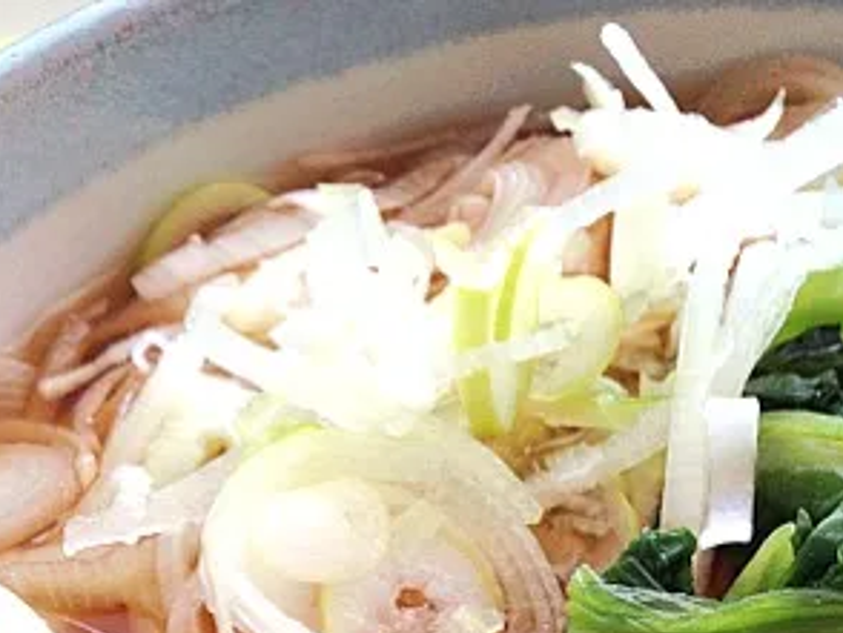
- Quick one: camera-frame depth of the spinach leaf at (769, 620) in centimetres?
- 22.3 centimetres
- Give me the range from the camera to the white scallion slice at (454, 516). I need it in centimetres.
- 23.1 centimetres
